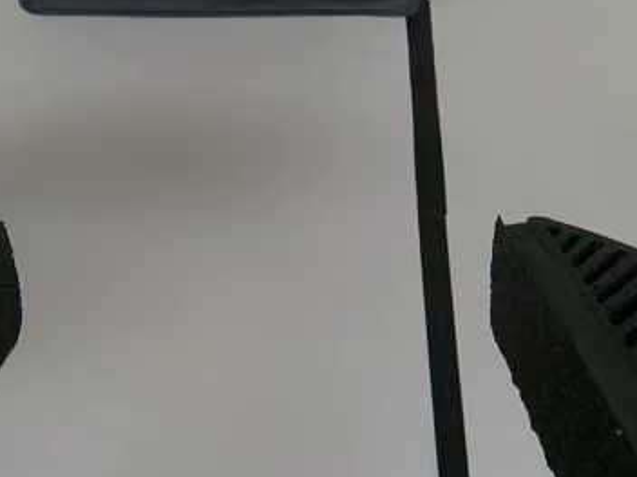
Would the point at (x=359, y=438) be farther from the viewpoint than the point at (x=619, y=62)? Nope.
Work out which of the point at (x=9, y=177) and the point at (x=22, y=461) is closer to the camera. The point at (x=22, y=461).
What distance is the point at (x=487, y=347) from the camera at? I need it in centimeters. 44.1 centimetres.
